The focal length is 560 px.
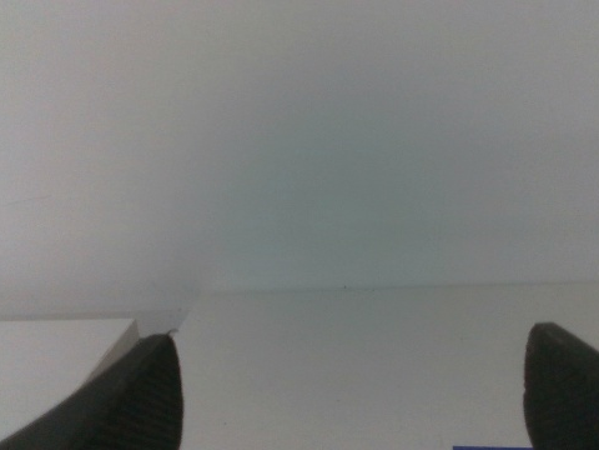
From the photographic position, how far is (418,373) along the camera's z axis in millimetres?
490

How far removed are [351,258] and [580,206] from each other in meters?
0.257

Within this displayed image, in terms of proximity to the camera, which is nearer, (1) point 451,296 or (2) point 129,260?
(1) point 451,296

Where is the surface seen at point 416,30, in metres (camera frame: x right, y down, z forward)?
(0.115, -0.192, 0.553)

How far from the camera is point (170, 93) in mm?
602

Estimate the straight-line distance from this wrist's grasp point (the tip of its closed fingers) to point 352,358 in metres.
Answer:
0.418

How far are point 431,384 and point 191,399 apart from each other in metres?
0.204

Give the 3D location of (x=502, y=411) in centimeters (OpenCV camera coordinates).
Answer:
(15.8, 14.5, 43.0)

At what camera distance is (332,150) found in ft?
1.978

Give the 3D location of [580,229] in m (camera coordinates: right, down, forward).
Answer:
(0.309, 0.005, 0.603)

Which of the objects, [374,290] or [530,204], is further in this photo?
[374,290]

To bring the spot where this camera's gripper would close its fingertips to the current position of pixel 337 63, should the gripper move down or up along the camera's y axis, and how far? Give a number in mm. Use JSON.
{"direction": "up", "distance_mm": 193}

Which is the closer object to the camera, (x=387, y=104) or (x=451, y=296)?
(x=387, y=104)

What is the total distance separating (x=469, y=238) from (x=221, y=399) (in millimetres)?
319

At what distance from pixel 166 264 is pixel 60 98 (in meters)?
0.211

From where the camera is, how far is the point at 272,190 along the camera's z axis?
626 mm

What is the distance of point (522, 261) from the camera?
0.623 metres

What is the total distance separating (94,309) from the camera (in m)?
0.704

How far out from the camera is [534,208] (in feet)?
1.967

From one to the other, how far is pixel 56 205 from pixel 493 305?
0.497 m

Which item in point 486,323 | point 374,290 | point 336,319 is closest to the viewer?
point 486,323

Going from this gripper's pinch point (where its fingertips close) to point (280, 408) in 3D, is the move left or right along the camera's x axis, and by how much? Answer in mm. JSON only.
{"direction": "left", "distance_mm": 28}

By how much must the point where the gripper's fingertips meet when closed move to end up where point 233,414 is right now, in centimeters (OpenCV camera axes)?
(-6.5, 12.4, 34.5)

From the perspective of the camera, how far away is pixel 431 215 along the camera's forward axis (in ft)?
2.018

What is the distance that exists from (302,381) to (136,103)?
337 mm

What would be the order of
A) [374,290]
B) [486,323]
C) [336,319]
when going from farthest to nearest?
[374,290] → [336,319] → [486,323]

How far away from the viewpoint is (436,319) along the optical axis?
0.576 m
